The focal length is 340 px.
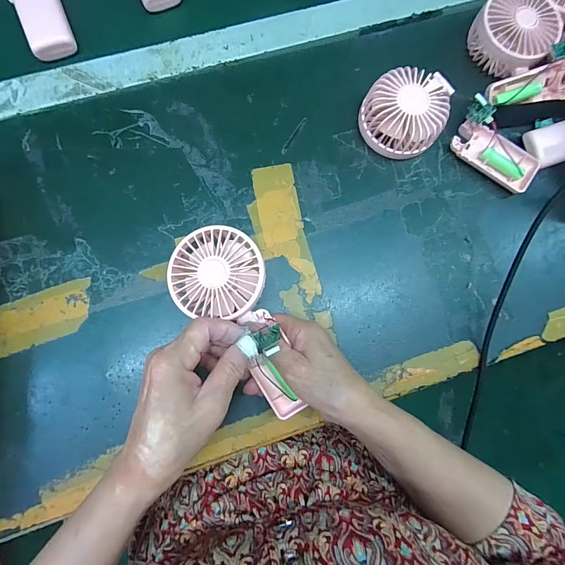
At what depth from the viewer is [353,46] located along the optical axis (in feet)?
1.310

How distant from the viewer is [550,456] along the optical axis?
1.292 metres

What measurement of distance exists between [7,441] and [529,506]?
0.451 metres

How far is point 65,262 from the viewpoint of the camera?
0.335 metres

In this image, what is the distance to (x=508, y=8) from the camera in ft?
1.218

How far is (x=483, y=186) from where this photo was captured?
38.9 centimetres

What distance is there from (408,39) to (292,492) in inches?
19.73

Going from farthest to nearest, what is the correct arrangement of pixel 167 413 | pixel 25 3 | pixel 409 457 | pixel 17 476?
pixel 25 3 > pixel 17 476 > pixel 409 457 > pixel 167 413

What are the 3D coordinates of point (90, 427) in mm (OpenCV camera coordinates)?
(-181, 137, 319)

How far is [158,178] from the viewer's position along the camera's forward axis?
1.170ft

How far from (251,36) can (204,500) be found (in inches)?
19.07

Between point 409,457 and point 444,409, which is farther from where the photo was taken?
point 444,409

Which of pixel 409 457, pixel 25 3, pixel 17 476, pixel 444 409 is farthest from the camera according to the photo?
pixel 444 409

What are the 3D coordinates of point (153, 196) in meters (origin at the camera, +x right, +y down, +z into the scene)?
(-0.135, -0.090, 0.353)

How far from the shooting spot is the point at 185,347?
234 millimetres

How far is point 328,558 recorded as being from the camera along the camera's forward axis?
0.226 m

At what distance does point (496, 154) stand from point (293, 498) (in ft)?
1.317

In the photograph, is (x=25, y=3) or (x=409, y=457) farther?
(x=25, y=3)

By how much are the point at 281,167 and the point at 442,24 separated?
0.883 ft

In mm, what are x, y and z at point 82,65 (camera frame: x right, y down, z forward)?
(-218, -237, 360)

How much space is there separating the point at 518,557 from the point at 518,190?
1.106 feet

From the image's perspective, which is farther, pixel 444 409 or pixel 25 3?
pixel 444 409

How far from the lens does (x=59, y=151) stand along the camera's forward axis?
1.143 feet
